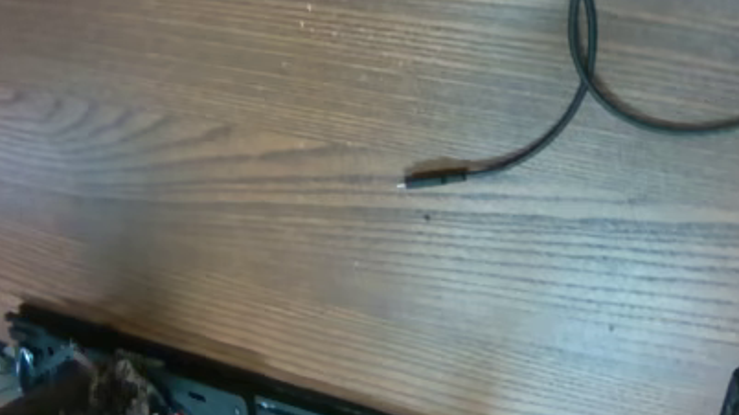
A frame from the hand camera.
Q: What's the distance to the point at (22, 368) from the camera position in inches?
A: Close to 21.9 inches.
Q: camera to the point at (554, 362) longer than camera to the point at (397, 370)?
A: no
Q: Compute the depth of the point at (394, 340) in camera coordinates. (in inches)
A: The depth is 16.1 inches.
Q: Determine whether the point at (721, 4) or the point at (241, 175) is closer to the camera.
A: The point at (721, 4), it seems.
